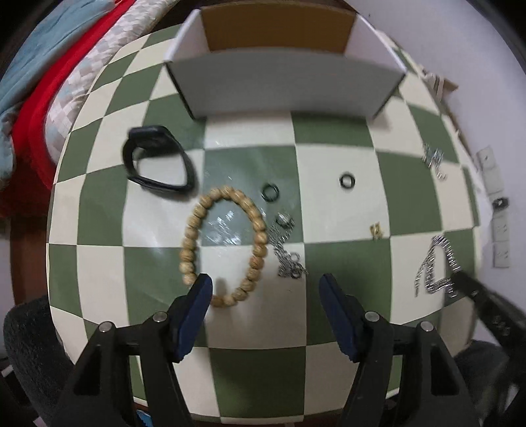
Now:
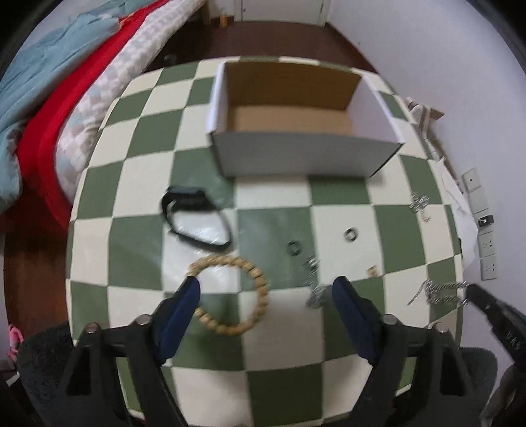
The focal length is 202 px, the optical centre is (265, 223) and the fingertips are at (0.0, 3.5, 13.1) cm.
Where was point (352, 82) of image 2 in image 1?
[346, 22]
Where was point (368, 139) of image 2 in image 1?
[363, 62]
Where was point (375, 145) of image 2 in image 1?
[372, 71]
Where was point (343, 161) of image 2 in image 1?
[335, 92]
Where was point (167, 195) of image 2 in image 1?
[130, 139]
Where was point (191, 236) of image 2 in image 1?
[151, 181]
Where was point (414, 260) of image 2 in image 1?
[427, 224]
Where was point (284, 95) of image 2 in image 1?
[270, 36]
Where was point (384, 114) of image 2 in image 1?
[383, 45]
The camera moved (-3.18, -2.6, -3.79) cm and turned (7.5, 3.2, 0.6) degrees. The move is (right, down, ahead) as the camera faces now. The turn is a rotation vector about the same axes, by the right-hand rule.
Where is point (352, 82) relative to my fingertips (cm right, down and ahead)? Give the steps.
In image 1: (346, 22)
Lens distortion: too large to triangulate
Estimated depth: about 19.7 cm
Right of the camera: about 11.3 cm
Down from the camera: about -18.3 cm
From the fingertips = (right, down, depth) - fingertips = (11.3, -18.3, 19.7) - (0.0, 3.5, 13.1) = (11.3, -21.8, 6.6) cm
Would the fingertips close on that exact spot? no
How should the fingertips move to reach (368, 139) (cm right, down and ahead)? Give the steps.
In image 1: (363, 62)
Lens distortion: too large to triangulate
Estimated depth: about 14.9 cm
Right of the camera: about 9.1 cm
Down from the camera: about -7.3 cm
From the fingertips = (right, down, depth) - fingertips = (9.1, -7.3, 14.9) - (0.0, 3.5, 13.1) = (9.1, -10.8, 1.8) cm
Would the fingertips close on that exact spot? no
